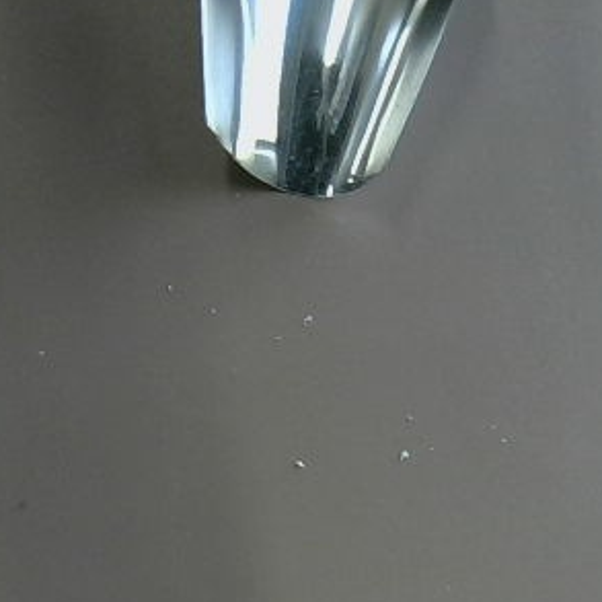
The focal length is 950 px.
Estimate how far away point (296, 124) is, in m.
0.342
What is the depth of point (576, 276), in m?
0.357
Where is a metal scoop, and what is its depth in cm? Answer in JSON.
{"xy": [325, 15], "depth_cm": 33.6}
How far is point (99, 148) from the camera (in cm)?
35.7
